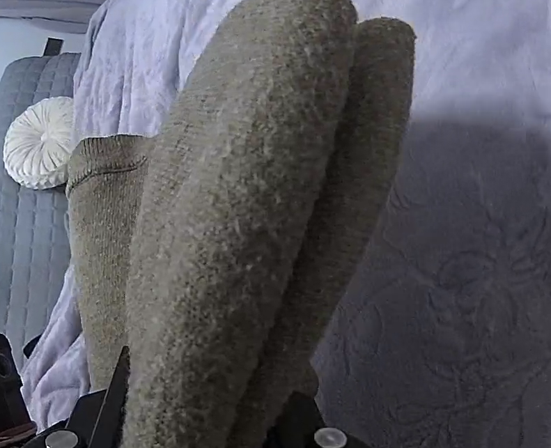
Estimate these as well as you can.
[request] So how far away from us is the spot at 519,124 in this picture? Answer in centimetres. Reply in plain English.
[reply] The distance from the camera to the spot at 519,124 is 13.8 cm.
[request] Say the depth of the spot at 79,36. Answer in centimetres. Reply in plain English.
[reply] The camera is separated from the spot at 79,36 by 204.5 cm.
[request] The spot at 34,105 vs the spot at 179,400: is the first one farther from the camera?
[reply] Yes
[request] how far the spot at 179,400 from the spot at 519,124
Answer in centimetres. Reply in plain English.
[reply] The distance from the spot at 179,400 to the spot at 519,124 is 14.5 cm.
